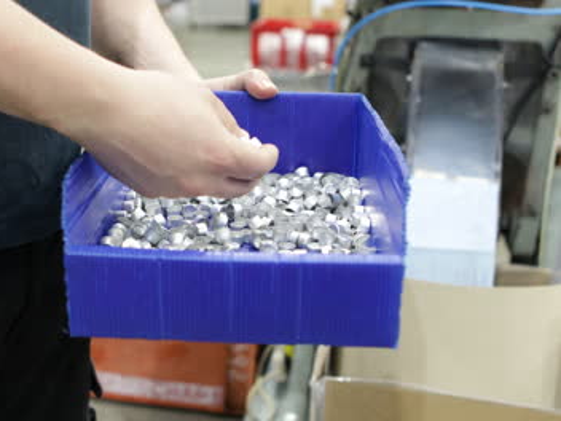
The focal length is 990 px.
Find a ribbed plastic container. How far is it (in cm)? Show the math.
Location: (251, 275)
Edge pixels: (69, 297), (407, 198)
Apparent size = √((407 - 69)² + (297 - 198)²) = 352 px
True size ≈ 26.0 cm
Distance from the camera = focal length × true size / apparent size = 990 × 26.0 / 352 = 73.1 cm
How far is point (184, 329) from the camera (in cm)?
74.1
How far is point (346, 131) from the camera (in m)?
0.943
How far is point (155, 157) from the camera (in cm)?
71.4
